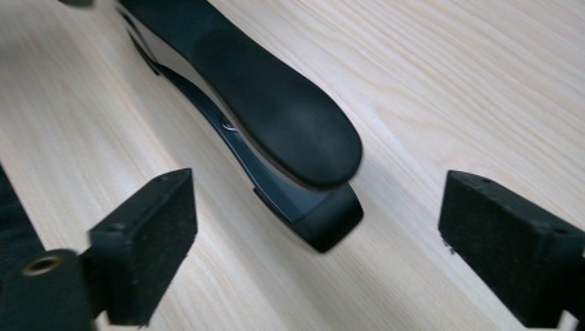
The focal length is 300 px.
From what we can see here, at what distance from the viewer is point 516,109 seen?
21.3 cm

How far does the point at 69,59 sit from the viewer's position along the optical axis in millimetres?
256

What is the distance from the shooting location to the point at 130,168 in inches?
8.56

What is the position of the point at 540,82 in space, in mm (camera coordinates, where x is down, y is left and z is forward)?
(-62, -184, 220)

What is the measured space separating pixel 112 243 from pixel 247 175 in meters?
0.149

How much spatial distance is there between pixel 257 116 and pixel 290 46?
0.153 meters

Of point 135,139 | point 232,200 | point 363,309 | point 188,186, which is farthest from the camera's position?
point 135,139

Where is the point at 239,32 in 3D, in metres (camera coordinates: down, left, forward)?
(-0.060, 0.023, 0.134)

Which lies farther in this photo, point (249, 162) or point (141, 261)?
point (249, 162)

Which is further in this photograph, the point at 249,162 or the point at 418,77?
the point at 418,77

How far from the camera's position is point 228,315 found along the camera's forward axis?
180 mm

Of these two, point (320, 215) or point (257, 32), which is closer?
point (320, 215)

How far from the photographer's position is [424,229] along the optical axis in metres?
0.190

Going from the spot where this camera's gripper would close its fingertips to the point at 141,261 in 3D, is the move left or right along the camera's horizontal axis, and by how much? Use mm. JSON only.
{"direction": "left", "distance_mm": 42}

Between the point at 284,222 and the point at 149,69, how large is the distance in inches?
6.77

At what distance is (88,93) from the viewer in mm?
243

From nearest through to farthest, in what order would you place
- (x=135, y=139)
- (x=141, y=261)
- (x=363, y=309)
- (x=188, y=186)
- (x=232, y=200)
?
(x=141, y=261) → (x=188, y=186) → (x=363, y=309) → (x=232, y=200) → (x=135, y=139)

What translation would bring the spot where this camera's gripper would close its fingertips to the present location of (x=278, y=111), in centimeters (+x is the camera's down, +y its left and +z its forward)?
(-2.9, 1.4, 0.1)

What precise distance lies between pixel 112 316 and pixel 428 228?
7.00 inches

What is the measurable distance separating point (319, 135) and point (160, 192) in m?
0.057

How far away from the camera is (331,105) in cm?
11.4

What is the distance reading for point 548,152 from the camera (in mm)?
201

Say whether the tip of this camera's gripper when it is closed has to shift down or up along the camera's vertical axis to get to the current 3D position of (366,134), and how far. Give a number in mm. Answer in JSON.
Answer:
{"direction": "up", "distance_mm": 31}

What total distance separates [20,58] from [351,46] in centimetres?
28.6

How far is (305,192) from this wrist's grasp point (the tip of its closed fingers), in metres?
0.076

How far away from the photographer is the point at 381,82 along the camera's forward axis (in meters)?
0.228

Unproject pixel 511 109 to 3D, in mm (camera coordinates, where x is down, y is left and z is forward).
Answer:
(-41, -158, 214)
